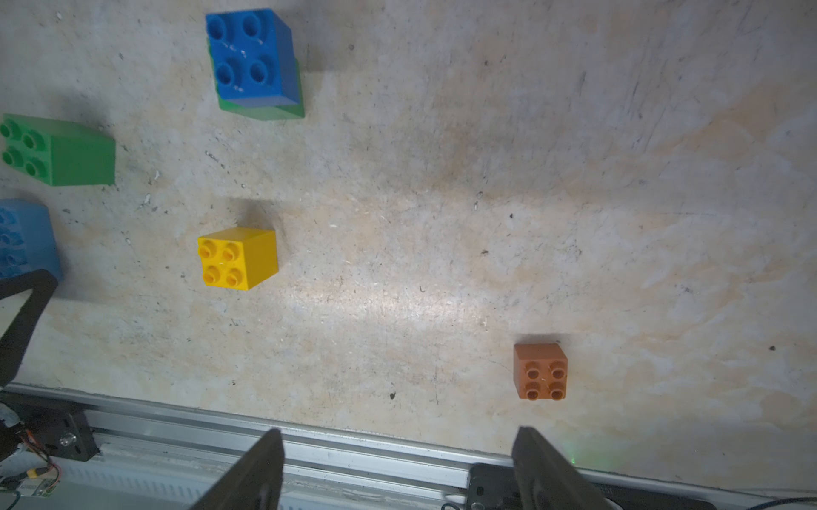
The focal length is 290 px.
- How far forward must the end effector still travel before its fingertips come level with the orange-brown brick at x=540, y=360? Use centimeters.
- About 9.0 cm, forward only.
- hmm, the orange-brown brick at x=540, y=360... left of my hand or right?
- My answer: right.
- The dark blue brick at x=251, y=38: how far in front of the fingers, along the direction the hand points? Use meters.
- Close to 0.094 m.
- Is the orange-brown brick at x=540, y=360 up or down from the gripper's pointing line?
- Go down.
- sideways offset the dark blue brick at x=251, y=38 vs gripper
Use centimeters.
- Just about 7.0 cm left.
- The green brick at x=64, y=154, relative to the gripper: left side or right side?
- Going by the photo, left.
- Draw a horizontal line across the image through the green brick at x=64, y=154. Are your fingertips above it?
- No.
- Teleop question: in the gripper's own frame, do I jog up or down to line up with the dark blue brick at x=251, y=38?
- It's up in the gripper's frame.
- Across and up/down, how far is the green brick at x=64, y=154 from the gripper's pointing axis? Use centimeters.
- Go 22.7 cm left and 6.8 cm up.
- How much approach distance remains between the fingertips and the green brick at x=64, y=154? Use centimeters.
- 13.7 cm from the fingertips.
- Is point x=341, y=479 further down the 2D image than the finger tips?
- Yes.
